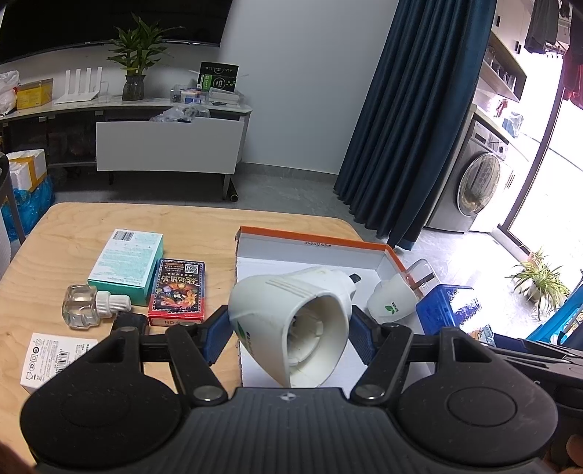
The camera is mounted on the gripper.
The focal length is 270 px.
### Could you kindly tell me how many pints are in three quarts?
There are six pints in three quarts.

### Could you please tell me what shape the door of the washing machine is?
Round

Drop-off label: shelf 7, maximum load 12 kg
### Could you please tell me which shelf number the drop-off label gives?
Shelf 7

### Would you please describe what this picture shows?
A black gripper holds a white mug above a wooden table with boxes and an orange-rimmed white bin, in a room with a dark curtain, plants and a washing machine.

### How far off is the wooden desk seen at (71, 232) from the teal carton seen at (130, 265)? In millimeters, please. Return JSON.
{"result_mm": 166}

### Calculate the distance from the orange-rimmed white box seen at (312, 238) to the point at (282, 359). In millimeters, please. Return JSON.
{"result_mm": 280}

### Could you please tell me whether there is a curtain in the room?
Yes, there is.

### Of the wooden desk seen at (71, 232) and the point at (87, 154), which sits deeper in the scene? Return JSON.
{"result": "point at (87, 154)"}

